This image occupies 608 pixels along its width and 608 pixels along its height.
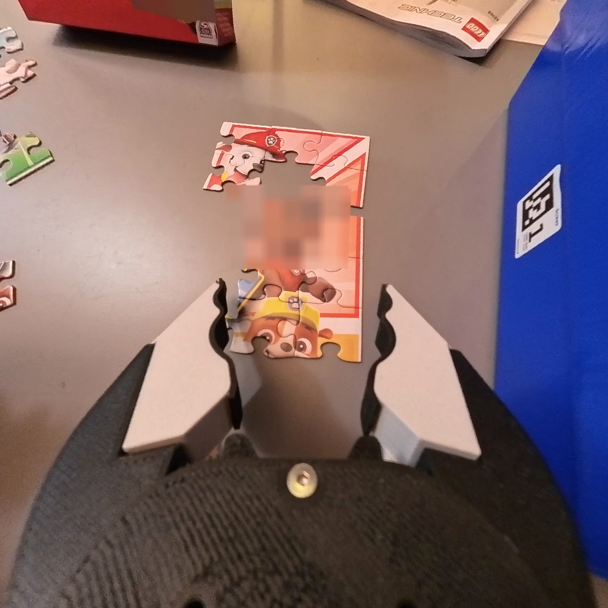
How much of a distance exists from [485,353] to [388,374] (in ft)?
0.349

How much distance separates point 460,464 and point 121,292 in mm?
190

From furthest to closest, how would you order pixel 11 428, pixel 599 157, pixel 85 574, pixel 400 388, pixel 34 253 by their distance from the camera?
pixel 34 253
pixel 11 428
pixel 599 157
pixel 400 388
pixel 85 574

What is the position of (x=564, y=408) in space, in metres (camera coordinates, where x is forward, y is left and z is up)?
(0.094, -0.096, -0.038)

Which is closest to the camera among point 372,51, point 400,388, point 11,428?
point 400,388

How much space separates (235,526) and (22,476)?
6.69 inches

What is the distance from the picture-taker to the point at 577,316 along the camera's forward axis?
97 mm

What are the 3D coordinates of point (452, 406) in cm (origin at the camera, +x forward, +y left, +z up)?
(6.8, -4.0, -2.7)

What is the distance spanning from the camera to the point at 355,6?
0.243 meters

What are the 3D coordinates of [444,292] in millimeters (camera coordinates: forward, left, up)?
(160, -88, 7)

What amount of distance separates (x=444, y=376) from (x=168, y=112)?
27.3cm

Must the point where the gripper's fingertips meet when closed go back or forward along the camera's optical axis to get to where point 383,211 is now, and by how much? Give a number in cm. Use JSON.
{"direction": "forward", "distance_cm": 2.6}

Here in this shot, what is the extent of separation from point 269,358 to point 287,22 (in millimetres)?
316

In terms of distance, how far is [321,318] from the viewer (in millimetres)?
156

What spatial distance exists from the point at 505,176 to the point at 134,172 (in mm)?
275

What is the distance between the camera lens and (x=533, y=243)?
5.30 inches

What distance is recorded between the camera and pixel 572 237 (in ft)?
0.362

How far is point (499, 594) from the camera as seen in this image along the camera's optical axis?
3.8 cm

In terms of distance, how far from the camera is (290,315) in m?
0.157

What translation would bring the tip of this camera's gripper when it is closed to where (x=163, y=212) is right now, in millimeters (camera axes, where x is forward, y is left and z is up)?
(29, 100, 51)

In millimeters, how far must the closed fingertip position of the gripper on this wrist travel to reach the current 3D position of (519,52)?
291

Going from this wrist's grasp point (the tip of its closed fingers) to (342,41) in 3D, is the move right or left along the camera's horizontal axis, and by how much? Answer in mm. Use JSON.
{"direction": "right", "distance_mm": 36}

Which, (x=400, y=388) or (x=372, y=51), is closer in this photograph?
(x=400, y=388)

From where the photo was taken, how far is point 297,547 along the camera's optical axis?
1.64 inches

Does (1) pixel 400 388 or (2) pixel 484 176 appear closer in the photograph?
(1) pixel 400 388

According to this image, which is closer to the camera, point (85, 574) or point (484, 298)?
point (85, 574)

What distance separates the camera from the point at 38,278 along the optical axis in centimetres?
16.7
